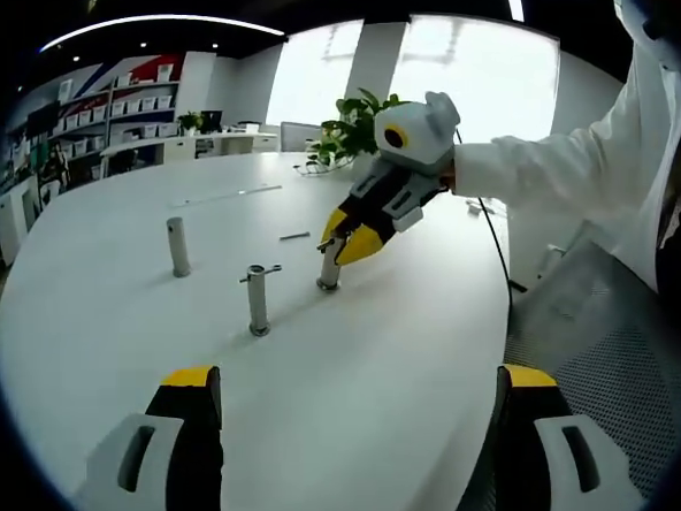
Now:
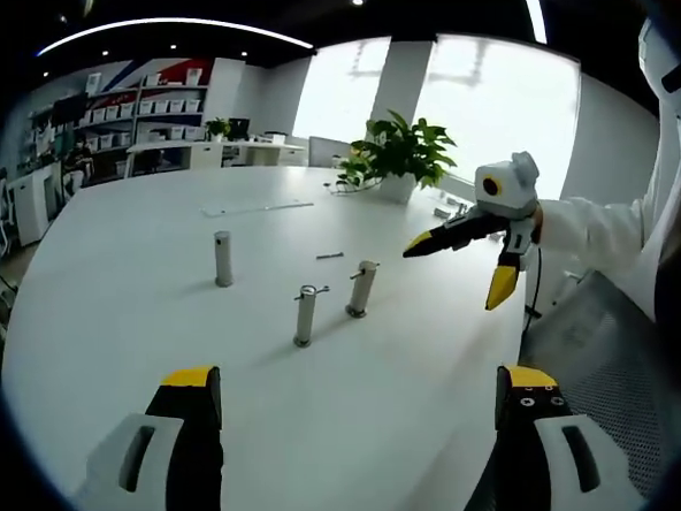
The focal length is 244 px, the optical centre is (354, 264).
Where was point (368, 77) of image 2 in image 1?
[341, 61]
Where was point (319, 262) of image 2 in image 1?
[282, 243]
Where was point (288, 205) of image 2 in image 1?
[255, 190]
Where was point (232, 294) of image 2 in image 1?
[190, 283]
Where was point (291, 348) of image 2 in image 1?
[249, 336]
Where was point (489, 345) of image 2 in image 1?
[472, 322]
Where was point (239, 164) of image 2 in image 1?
[213, 155]
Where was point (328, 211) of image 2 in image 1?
[296, 192]
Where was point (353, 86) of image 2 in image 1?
[326, 71]
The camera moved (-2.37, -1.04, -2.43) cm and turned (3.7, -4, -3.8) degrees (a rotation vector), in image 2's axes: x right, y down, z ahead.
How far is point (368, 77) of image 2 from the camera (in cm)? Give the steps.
In image 1: (341, 61)
Lens distortion: too large to triangulate
Estimated depth ≈ 264.6 cm
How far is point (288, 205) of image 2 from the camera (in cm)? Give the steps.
In image 1: (255, 190)
Lens distortion: too large to triangulate
Estimated depth ≈ 58.7 cm
